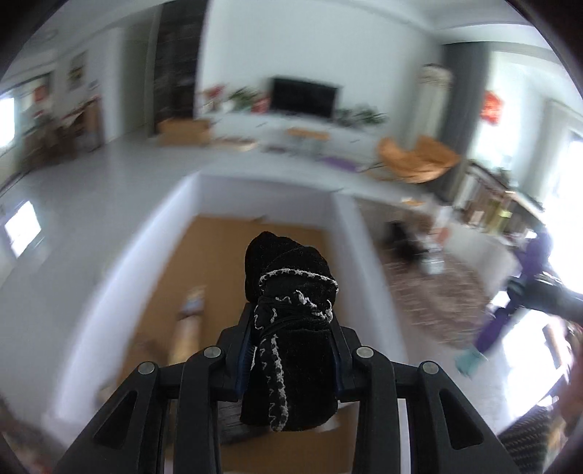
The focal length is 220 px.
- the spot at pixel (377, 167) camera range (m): 2.49
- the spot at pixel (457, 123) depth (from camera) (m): 1.80
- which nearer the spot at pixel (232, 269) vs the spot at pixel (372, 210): spot at pixel (232, 269)
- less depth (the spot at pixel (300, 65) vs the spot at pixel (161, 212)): spot at pixel (161, 212)
